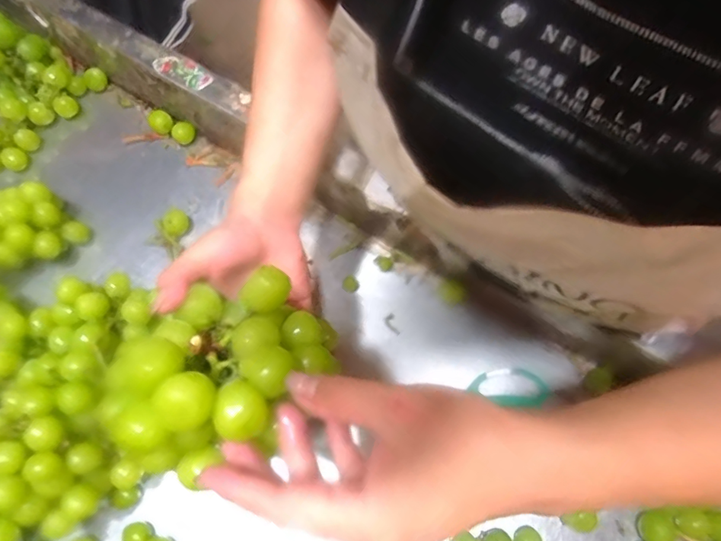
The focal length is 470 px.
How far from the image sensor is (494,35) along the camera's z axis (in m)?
0.183

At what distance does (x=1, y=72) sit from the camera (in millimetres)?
536

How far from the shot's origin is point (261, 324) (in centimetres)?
27.0

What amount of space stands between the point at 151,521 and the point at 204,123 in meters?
0.395

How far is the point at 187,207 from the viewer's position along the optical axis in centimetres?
51.6

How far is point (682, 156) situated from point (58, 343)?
0.464 meters

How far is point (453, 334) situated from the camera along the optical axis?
1.525 ft

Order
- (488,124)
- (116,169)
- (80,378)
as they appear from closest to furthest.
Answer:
1. (488,124)
2. (80,378)
3. (116,169)

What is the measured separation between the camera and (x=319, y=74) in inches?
13.62

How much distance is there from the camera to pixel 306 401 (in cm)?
20.6

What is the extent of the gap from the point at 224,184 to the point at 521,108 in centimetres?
40.0

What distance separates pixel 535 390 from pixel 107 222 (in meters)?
0.475

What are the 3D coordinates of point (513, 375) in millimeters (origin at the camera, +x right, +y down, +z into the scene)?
(143, 98, 442)

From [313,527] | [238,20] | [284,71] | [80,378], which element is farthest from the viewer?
[238,20]

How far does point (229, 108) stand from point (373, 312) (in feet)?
0.805

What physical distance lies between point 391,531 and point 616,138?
169 millimetres

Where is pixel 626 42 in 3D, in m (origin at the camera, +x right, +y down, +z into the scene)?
(0.089, -0.076, 0.157)

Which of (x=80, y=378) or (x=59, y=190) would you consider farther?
(x=59, y=190)

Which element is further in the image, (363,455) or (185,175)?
(185,175)

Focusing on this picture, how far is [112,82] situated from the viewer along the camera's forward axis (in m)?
0.578

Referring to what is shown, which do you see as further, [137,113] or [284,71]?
[137,113]

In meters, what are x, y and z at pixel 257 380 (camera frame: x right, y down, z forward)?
(-0.053, 0.056, 0.241)

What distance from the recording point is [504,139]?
0.672 ft
